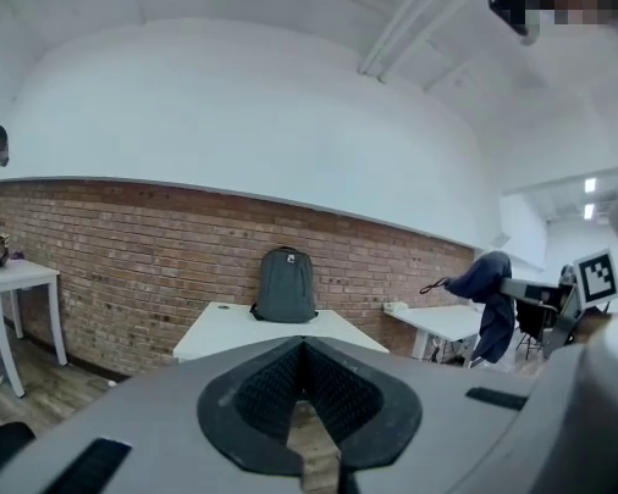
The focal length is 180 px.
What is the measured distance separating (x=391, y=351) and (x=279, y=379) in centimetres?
170.4

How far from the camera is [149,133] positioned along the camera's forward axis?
0.771 meters

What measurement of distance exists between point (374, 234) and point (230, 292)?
3.571ft

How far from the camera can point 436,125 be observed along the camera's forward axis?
1455 millimetres

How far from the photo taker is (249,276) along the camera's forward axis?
1082 millimetres

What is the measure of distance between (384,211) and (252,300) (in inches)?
41.42

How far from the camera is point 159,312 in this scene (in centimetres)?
90.0

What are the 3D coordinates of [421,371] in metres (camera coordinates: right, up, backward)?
(0.050, -0.054, -0.065)

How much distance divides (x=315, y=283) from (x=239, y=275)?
49.3 centimetres

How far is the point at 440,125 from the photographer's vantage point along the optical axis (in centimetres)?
147.6

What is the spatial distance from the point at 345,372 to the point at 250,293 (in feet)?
3.607

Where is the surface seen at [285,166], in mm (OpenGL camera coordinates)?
(-135, 470, -1010)

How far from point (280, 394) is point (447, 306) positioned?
212.3cm

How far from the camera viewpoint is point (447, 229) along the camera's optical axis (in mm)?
1430

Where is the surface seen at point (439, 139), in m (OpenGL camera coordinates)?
(1.273, 1.041, -1.446)

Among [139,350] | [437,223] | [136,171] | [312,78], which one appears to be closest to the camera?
[136,171]

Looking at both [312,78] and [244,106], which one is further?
[312,78]

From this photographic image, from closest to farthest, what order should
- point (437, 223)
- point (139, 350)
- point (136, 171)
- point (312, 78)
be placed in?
point (136, 171) < point (139, 350) < point (312, 78) < point (437, 223)

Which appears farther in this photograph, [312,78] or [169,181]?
[312,78]

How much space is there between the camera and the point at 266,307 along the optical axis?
862mm

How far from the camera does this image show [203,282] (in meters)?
0.996

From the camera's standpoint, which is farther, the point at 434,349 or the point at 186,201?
the point at 434,349

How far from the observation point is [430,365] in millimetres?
68
